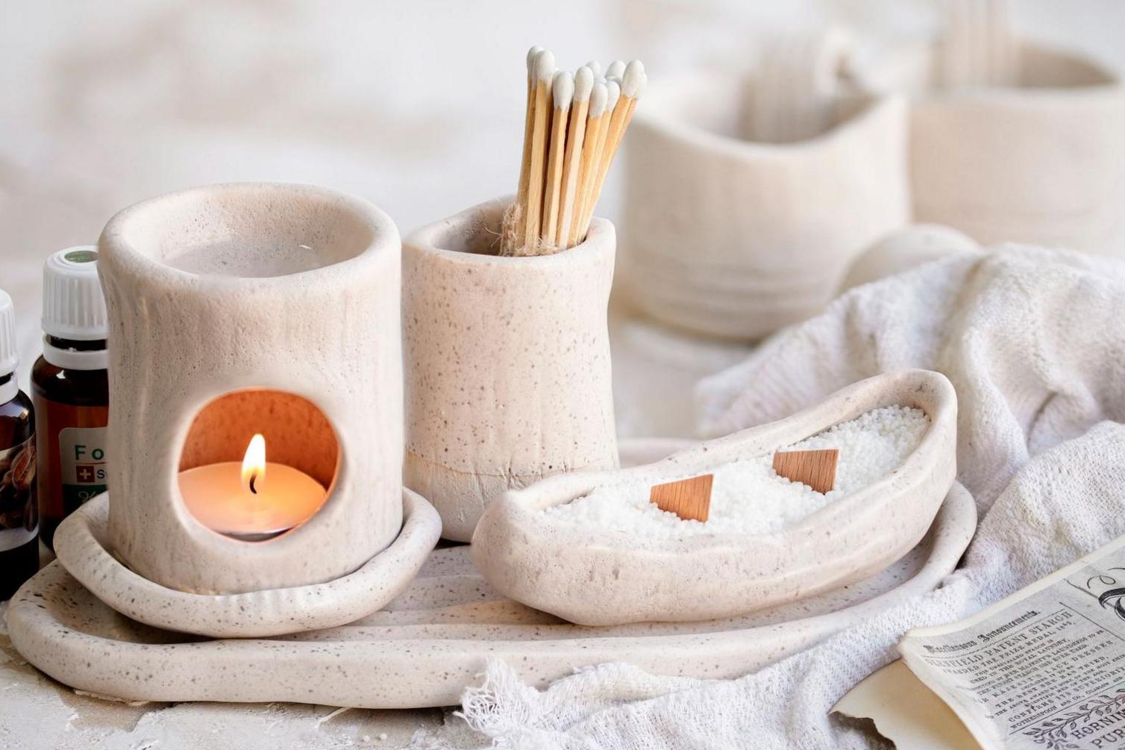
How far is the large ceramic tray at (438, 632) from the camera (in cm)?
61.0
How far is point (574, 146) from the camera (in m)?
0.627
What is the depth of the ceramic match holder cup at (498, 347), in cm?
64.5
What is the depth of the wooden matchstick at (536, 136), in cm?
63.0
